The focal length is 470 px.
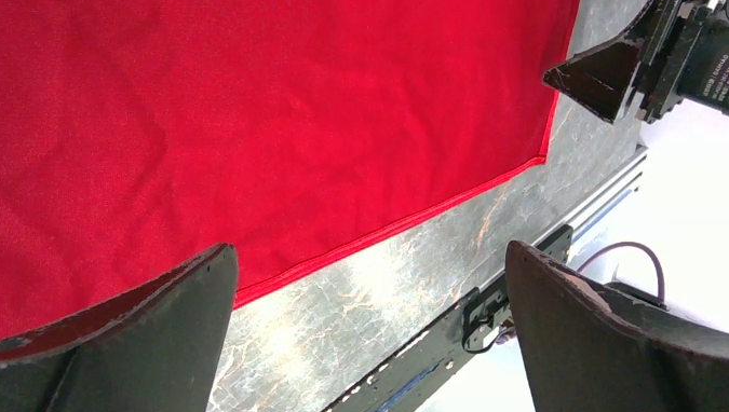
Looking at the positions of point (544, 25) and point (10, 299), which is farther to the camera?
point (544, 25)

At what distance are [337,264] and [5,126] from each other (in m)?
0.22

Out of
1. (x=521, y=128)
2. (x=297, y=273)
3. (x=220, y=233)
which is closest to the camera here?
(x=220, y=233)

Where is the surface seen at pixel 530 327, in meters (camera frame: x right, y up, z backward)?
(0.044, -0.032, -0.123)

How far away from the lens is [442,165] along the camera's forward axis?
0.38 meters

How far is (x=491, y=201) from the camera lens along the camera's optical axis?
453mm

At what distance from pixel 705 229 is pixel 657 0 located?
518mm

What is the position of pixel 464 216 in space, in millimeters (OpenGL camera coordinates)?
(93, -9, -433)

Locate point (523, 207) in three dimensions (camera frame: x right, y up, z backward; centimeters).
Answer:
(17.2, -0.2, -50.2)

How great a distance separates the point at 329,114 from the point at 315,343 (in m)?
0.19

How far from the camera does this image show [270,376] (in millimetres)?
356

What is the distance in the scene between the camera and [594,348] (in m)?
0.09

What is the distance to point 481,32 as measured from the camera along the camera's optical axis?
0.34m

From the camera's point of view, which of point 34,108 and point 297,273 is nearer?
point 34,108

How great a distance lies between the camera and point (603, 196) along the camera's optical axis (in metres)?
0.64

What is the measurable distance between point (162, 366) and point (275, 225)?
0.20m

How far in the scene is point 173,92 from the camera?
22.2cm

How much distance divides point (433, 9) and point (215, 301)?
0.25 m

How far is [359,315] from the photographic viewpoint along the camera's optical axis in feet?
1.29

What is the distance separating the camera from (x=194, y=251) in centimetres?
26.7

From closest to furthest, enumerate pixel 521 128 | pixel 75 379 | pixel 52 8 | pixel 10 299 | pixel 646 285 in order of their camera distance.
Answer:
pixel 75 379 → pixel 52 8 → pixel 10 299 → pixel 521 128 → pixel 646 285

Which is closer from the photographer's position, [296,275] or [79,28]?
[79,28]

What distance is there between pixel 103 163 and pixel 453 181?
0.871 feet
